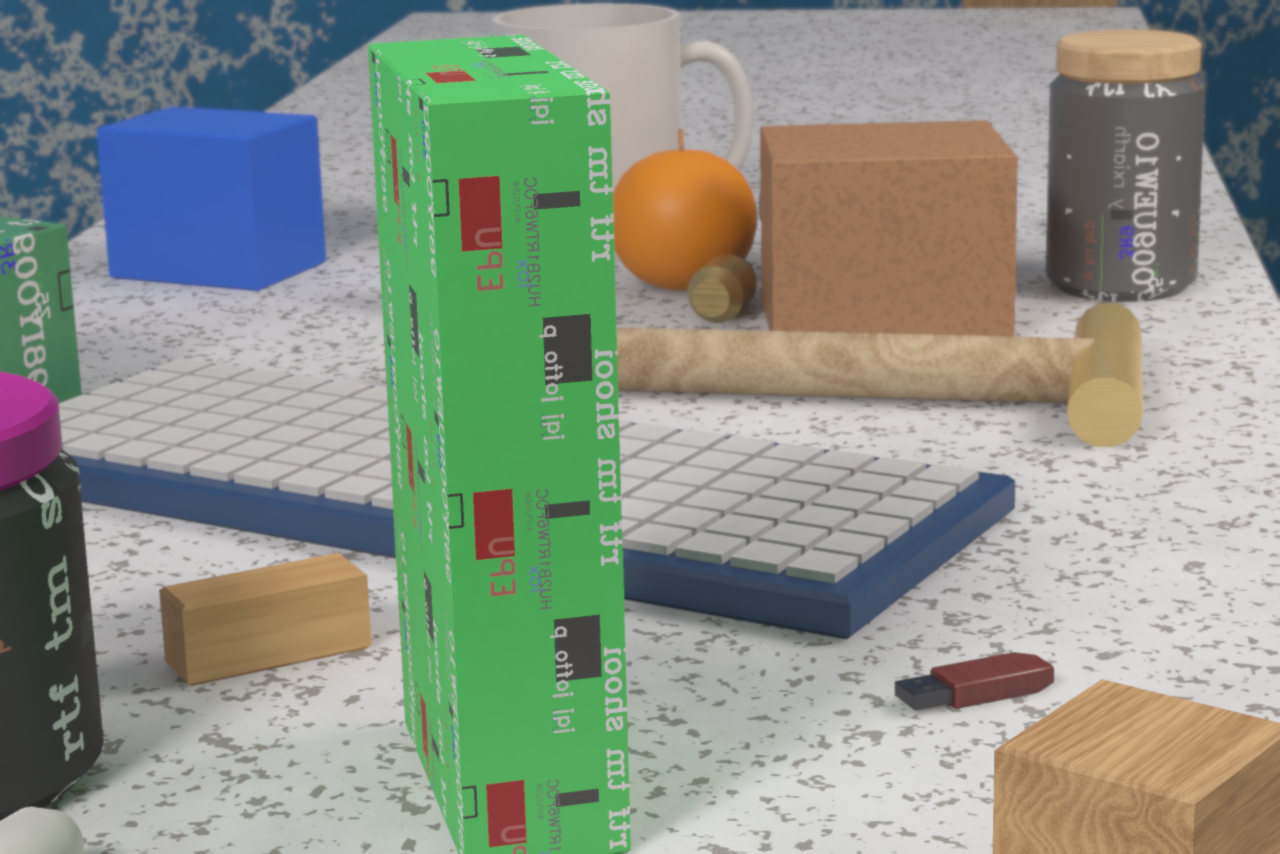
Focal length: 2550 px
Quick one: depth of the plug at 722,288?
1099 mm
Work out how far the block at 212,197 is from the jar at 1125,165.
416 mm
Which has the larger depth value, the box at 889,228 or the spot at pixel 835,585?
the box at 889,228
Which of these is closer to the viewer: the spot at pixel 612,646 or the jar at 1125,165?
the spot at pixel 612,646
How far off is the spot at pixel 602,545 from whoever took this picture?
598 mm
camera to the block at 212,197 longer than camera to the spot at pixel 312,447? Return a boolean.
true
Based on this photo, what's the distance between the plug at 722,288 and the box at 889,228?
85 mm
